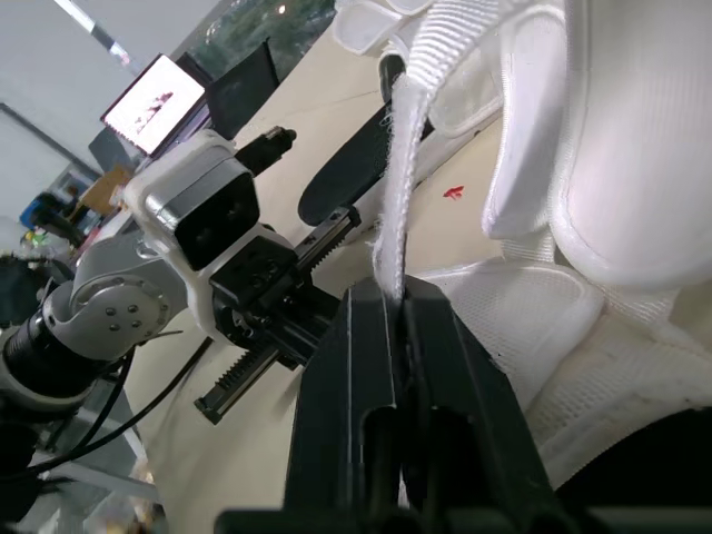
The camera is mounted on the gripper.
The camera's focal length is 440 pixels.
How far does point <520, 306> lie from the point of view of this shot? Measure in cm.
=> 11.3
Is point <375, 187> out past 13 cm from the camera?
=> Yep
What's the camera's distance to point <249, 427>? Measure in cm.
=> 24.8
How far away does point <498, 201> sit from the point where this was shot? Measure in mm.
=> 138
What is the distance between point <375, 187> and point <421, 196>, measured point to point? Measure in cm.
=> 3.1
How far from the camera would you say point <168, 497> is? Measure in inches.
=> 10.5
